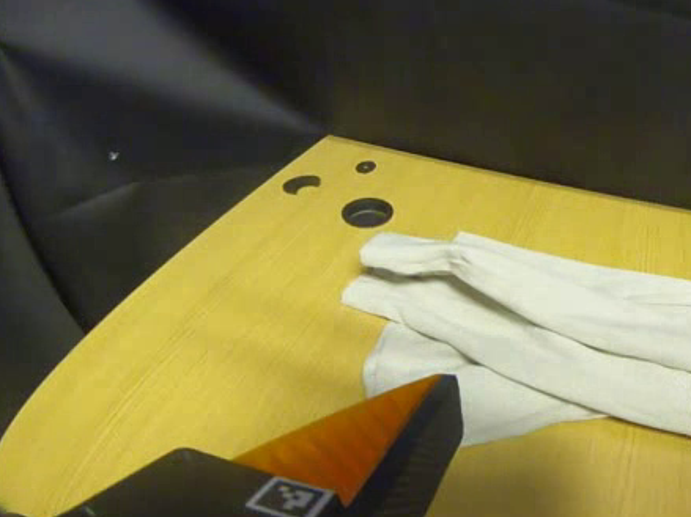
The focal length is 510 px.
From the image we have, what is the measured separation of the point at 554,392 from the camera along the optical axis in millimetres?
337

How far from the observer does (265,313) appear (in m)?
0.46

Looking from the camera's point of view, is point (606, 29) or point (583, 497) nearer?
point (583, 497)

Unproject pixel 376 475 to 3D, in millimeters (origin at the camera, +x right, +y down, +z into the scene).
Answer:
(1, 56, 109)

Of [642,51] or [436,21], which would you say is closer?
[642,51]

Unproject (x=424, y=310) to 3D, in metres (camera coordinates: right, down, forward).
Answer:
(0.064, 0.049, 0.424)

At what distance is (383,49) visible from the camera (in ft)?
1.56

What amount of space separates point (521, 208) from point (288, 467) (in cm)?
47.9

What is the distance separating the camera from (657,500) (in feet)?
0.85

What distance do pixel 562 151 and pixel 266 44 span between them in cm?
37.2

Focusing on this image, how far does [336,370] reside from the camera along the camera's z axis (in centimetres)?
40.3

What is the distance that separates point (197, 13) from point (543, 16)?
0.42 m

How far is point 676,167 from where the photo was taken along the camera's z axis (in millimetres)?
421

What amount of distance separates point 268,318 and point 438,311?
0.15m

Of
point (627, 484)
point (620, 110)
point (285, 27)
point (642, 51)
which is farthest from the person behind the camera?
point (285, 27)

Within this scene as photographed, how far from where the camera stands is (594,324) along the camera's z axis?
1.204 ft

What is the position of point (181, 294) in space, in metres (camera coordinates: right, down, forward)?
(-0.167, 0.046, 0.487)

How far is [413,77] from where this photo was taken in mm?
491

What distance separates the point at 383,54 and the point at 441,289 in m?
0.27

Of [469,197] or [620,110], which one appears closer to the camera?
[620,110]

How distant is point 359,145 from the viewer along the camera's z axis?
0.65 metres

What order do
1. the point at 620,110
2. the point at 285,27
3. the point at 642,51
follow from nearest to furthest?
1. the point at 642,51
2. the point at 620,110
3. the point at 285,27

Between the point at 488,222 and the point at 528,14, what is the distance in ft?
0.81
